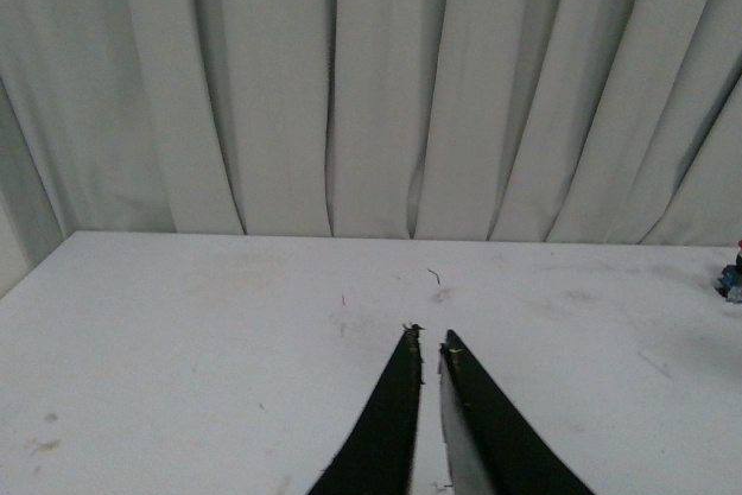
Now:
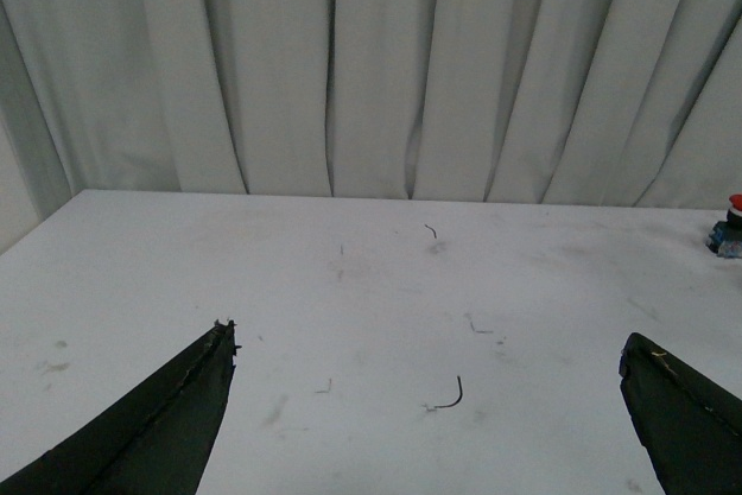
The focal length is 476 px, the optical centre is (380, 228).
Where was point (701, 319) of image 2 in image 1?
[714, 376]
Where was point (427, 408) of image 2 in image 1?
[437, 488]
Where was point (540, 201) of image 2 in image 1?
[544, 239]
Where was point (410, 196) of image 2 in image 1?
[411, 235]
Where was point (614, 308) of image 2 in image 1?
[624, 363]
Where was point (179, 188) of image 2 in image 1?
[174, 228]
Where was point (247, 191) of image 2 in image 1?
[244, 232]
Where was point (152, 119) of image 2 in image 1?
[146, 161]
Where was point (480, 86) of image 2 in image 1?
[484, 129]
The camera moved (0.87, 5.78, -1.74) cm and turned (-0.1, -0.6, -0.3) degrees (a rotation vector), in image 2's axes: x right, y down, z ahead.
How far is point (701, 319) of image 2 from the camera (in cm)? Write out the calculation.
Same point in image 1: (714, 376)
Lens distortion: small
Corrected for the turn = (714, 376) rotated by (0.1, 0.6, 0.3) degrees = (721, 378)
Parallax in y = 378 - 319 = 59 px
Pixels from centre = 378 - 228 = 150 px
Depth = (focal length * move down - pixels from centre * move ahead) / parallax = (476 * 5.78 - 150 * (-1.74)) / 59 = (2751.28 - (-261)) / 59 = 3012.28 / 59 = 51.1 cm
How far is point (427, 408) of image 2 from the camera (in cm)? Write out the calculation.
Same point in image 1: (437, 488)
Lens distortion: small
Corrected for the turn = (437, 488) rotated by (0.1, 0.6, 0.3) degrees = (441, 488)
Parallax in y = 488 - 408 = 80 px
Pixels from centre = 488 - 228 = 260 px
Depth = (focal length * move down - pixels from centre * move ahead) / parallax = (476 * 5.78 - 260 * (-1.74)) / 80 = (2751.28 - (-452.4)) / 80 = 3203.68 / 80 = 40.0 cm
